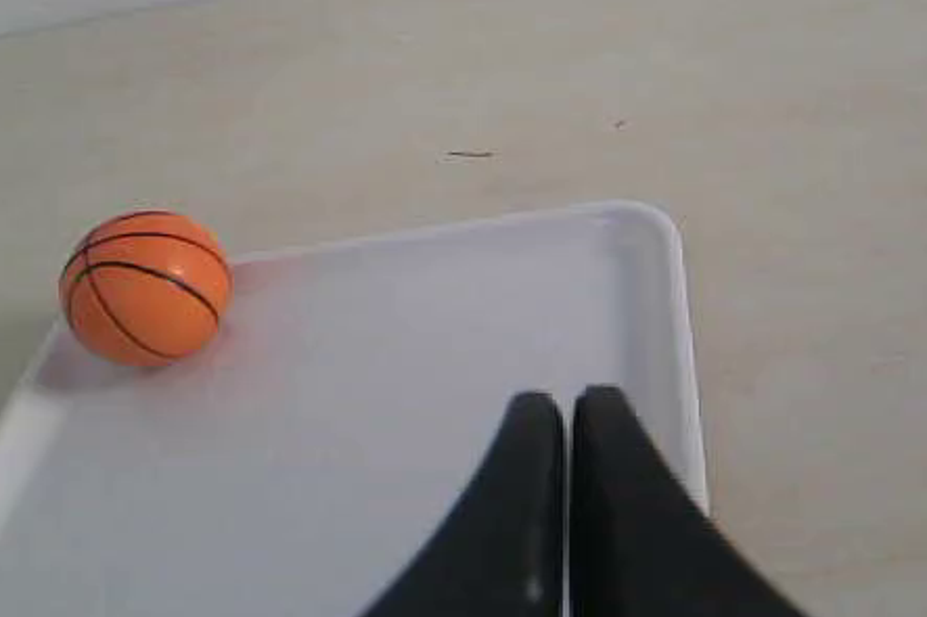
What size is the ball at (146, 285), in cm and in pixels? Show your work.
Physical size ≈ 5.8 cm
Edge pixels: (146, 212), (146, 367)
Size in pixels = 367 - 212 = 155 px
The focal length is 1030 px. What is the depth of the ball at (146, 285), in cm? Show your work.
Depth = focal length × physical size / size in pixels = 1030 × 5.8 / 155 = 38.5 cm
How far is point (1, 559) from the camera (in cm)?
35.1
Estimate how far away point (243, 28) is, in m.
0.65
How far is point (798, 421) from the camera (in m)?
0.32
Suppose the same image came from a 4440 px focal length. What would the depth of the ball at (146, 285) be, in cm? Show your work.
Depth = focal length × physical size / size in pixels = 4440 × 5.8 / 155 = 166.1 cm
